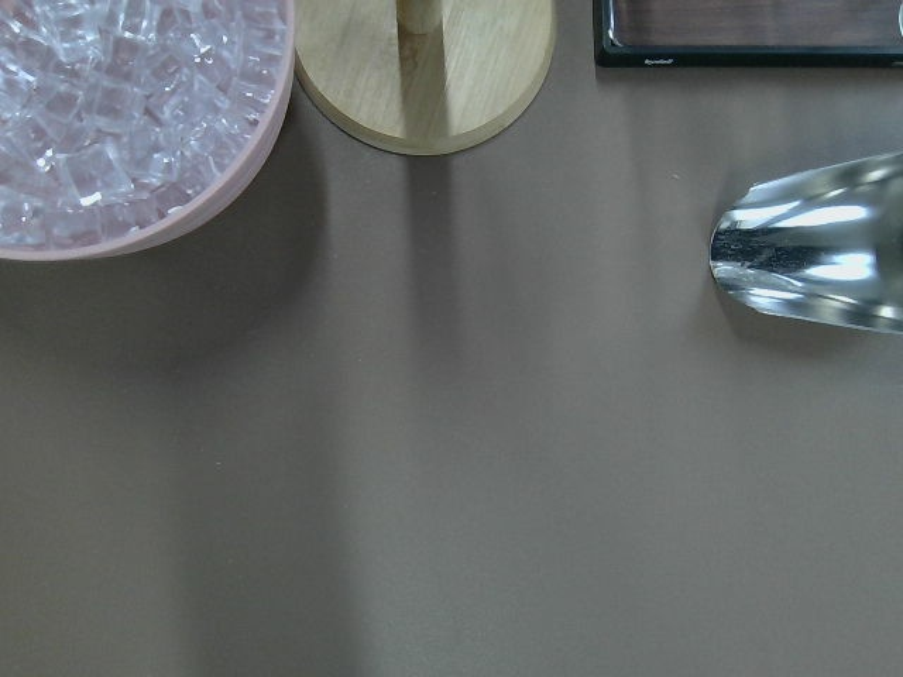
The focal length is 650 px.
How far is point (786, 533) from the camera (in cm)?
36.5
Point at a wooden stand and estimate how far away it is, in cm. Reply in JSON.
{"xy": [418, 76], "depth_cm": 35.6}
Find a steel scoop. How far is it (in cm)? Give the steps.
Position in the image: (807, 247)
Endpoints: (806, 171), (806, 319)
Size in pixels = 319 − 171 = 148 px
Actual size ≈ 8.2 cm
Depth = focal length × actual size ÷ size in pixels = 650 × 8.2 ÷ 148 = 36.0 cm
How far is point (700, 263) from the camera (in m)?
0.37
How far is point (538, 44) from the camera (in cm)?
36.1
